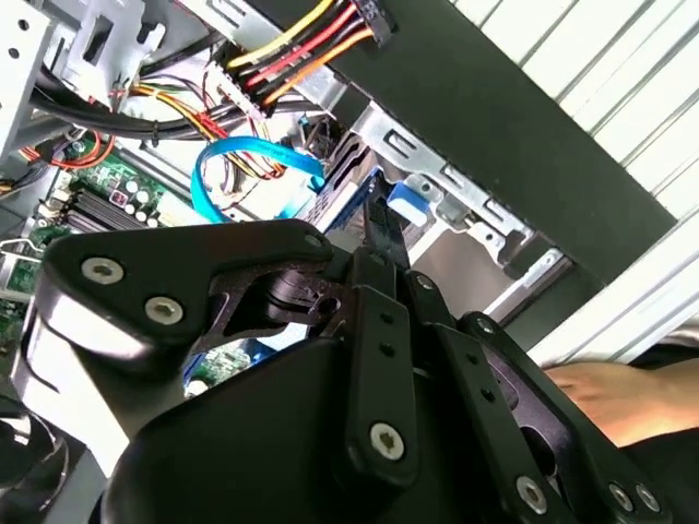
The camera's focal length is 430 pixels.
Is the spot at (565, 253) less than 0.3 meters out from the lens? True or false?
=> true
quick q: the spot at (634, 110) farther from cam than the spot at (280, 276)? True or false?
=> true
Which one is less deep in the scene, the spot at (554, 249) or the spot at (623, 341)?
=> spot at (554, 249)
